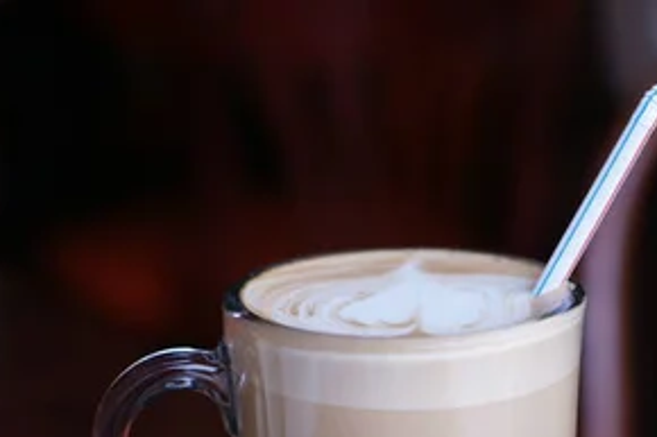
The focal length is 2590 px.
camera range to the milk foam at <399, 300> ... 60.4 centimeters.
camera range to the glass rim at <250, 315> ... 57.7 centimeters.
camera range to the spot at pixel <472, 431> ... 57.3 centimeters.
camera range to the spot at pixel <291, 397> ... 57.4 centimeters.
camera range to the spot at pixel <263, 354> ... 57.4 centimeters.
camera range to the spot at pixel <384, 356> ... 56.2 centimeters.
